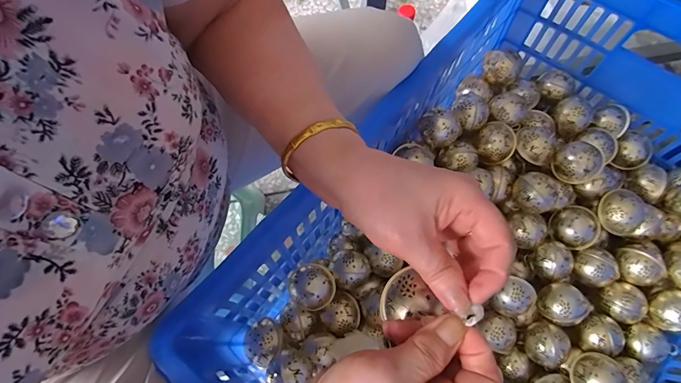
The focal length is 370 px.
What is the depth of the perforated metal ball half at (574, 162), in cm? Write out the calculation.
Edges: (550, 163), (604, 163)
Real size ≈ 7.3 cm
Size in the image = 604 - 550 = 54 px
Depth = focal length × real size / size in the image = 370 × 7.3 / 54 = 50.0 cm
